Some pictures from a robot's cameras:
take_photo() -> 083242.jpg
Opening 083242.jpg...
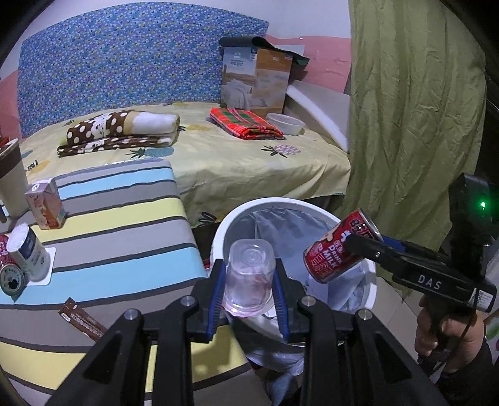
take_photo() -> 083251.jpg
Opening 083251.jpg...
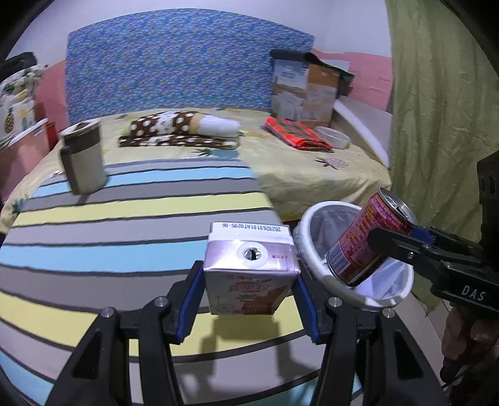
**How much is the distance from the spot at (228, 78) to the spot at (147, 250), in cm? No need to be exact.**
Best guess: 139cm.

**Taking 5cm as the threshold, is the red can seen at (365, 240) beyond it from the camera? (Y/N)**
Y

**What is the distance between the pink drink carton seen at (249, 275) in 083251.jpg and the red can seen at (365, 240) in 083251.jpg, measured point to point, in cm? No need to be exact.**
Roughly 10cm.

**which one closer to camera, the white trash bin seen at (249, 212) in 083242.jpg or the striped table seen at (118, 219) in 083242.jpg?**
The nearer one is the striped table.

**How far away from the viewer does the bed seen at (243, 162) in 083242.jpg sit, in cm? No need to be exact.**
The bed seen at (243, 162) in 083242.jpg sits about 60cm away.

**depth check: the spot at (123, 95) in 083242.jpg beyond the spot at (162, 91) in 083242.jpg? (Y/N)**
N

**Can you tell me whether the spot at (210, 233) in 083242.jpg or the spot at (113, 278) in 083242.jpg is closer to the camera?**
Closer: the spot at (113, 278) in 083242.jpg

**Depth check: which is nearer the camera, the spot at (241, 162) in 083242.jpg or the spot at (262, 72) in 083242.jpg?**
The spot at (241, 162) in 083242.jpg, by the look of it.

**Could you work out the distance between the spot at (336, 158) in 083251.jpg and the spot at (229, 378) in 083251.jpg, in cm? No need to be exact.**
About 95cm, straight-line.

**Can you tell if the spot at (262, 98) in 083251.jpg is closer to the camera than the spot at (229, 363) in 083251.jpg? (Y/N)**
N

